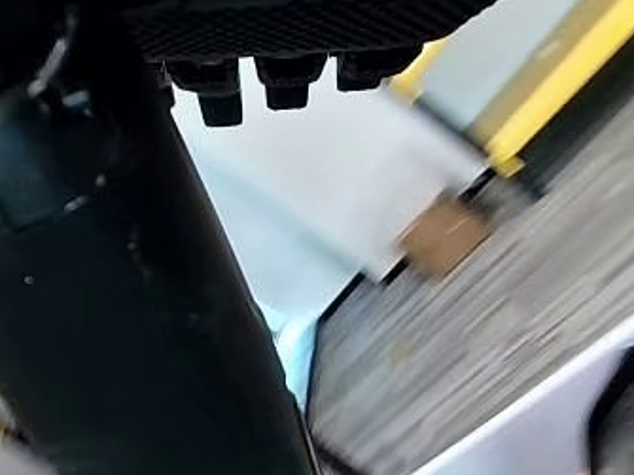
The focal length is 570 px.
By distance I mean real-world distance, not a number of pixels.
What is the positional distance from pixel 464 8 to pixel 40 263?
0.185ft

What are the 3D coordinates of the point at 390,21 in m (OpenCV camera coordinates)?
(0.008, -0.026, 0.070)

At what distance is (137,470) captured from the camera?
0.246ft

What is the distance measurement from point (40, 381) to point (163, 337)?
1.6cm

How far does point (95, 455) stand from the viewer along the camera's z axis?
0.237ft

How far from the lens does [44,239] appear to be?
5.5 centimetres

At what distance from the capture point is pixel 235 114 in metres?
0.14

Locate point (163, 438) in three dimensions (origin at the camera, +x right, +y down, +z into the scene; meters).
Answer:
(-0.020, 0.027, 0.072)

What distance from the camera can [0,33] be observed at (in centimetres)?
5.0

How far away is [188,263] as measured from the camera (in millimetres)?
65

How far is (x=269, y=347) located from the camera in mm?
80

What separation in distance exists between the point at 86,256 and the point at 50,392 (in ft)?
0.07

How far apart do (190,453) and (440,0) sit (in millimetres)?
65

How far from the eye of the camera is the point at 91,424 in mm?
69

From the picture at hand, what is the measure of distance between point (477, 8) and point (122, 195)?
48mm

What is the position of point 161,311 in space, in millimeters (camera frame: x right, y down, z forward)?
(-18, 9, 63)

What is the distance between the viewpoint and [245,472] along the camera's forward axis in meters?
0.08
